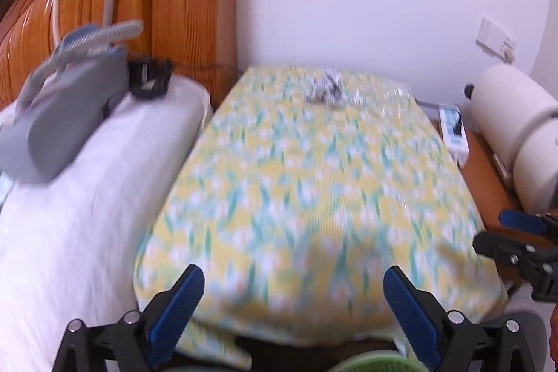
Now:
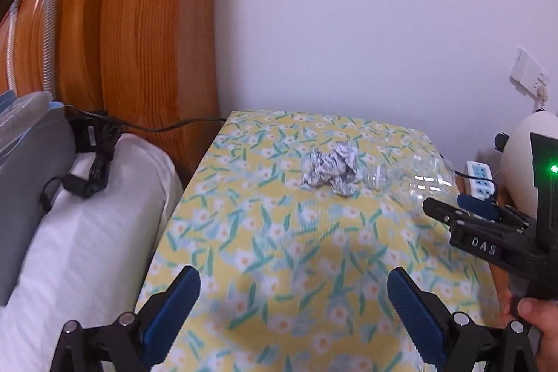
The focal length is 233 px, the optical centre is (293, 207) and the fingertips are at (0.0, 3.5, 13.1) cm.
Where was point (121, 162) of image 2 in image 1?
[175, 84]
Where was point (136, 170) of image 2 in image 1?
[185, 91]
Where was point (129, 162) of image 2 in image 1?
[180, 86]
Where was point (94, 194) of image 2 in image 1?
[156, 98]
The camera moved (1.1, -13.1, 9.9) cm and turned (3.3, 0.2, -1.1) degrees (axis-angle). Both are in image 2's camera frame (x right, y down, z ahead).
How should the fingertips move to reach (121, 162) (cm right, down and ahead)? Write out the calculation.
In image 1: (175, 84)
Lens distortion: too large to triangulate
Depth by eye: about 21.5 cm
Right of the camera: about -20.3 cm
Down from the camera: about -5.3 cm
From the fingertips = (right, down, depth) - fingertips = (-20.3, -5.3, 21.5) - (0.0, 3.5, 13.1) = (-20.3, -8.8, 8.4) cm
Between the fingers? no
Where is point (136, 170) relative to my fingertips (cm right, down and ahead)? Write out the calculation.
In image 1: (185, 91)
Lens distortion: too large to triangulate
Depth by eye: about 22.8 cm
Right of the camera: about -18.6 cm
Down from the camera: about -4.4 cm
From the fingertips = (right, down, depth) - fingertips = (-18.6, -4.4, 22.8) - (0.0, 3.5, 13.1) = (-18.6, -7.9, 9.7) cm
Between the fingers? no
